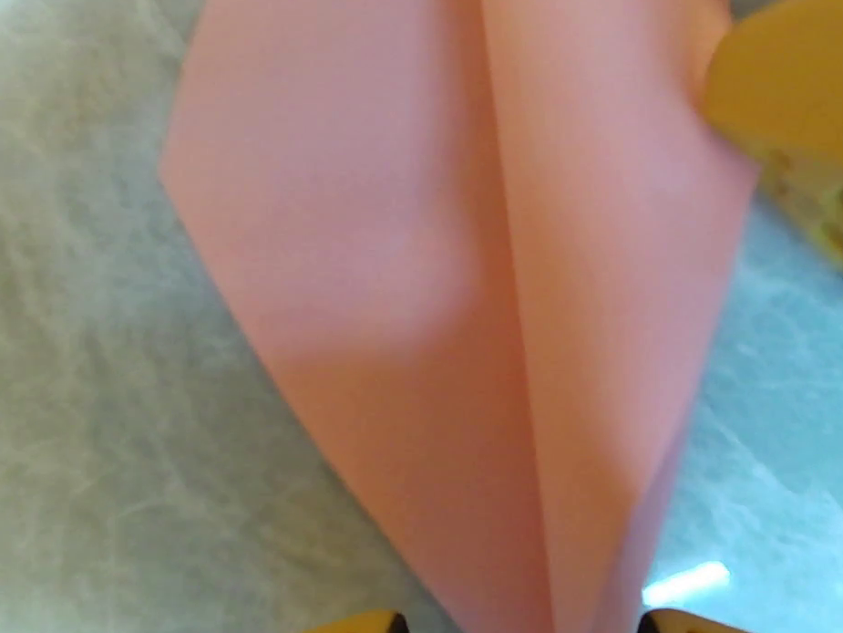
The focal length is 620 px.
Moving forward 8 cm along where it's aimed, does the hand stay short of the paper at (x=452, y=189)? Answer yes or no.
No.
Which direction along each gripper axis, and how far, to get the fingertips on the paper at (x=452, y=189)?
Left by 0.2 cm, up by 5.7 cm, forward by 3.8 cm.
